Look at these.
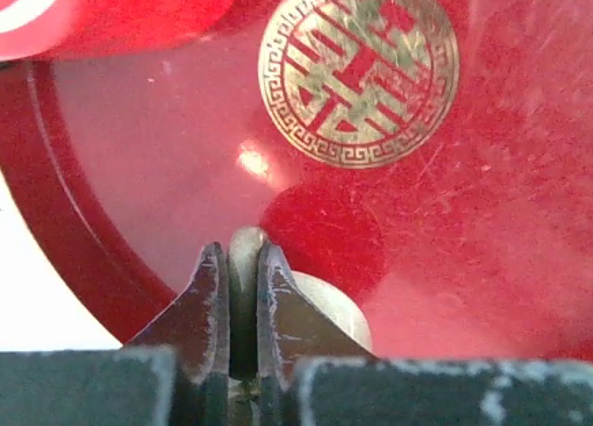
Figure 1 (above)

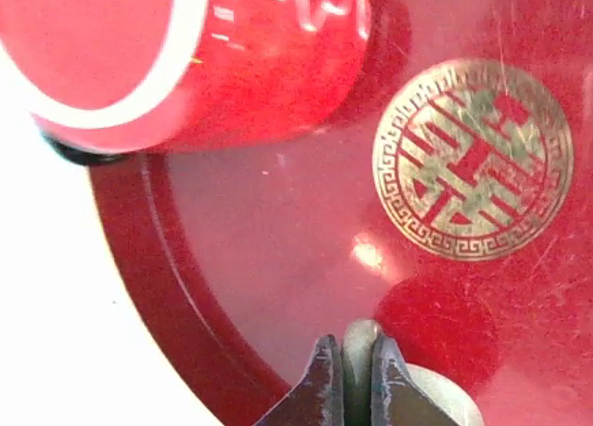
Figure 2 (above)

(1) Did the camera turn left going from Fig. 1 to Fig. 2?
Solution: Yes
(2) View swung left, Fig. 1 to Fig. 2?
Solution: Yes
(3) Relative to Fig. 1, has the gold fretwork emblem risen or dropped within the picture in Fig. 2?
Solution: Dropped
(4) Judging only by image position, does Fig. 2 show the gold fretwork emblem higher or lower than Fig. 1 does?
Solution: Lower
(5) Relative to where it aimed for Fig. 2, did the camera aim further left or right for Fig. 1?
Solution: Right
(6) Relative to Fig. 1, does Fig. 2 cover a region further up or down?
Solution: Up
